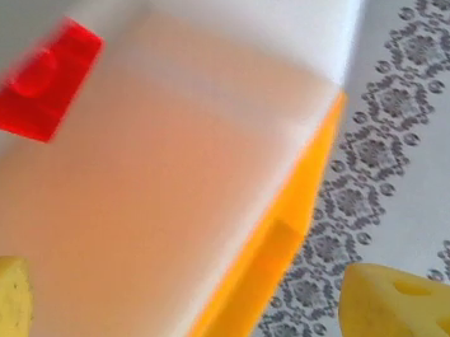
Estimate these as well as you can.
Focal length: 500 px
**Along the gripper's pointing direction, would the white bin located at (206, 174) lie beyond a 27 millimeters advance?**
Yes.

